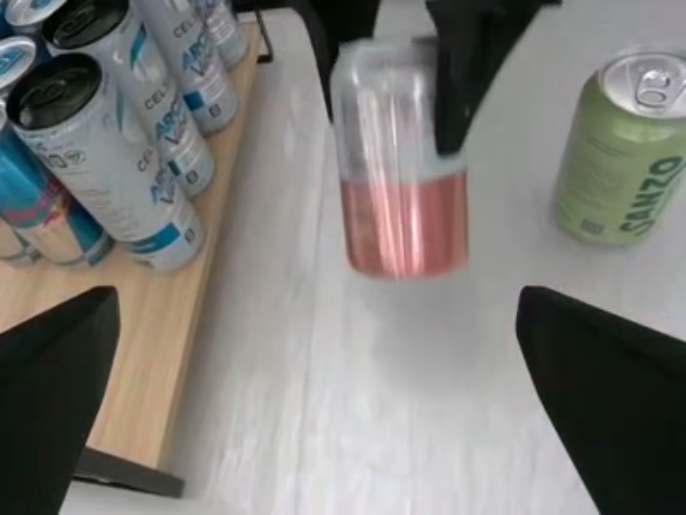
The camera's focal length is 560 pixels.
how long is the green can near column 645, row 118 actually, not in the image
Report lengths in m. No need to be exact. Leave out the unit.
0.12
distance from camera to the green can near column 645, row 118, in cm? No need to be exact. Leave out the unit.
27
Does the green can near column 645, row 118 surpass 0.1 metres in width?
no
